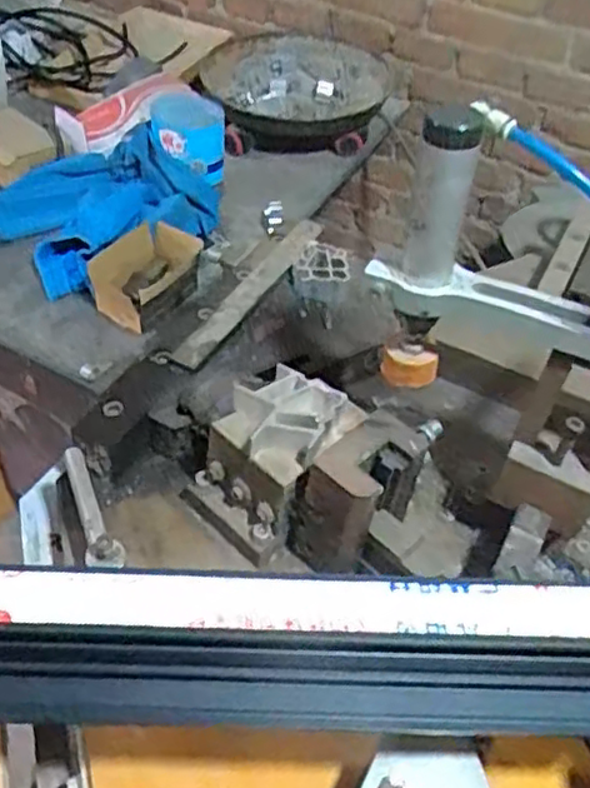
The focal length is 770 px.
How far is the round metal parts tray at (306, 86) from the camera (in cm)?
139.5
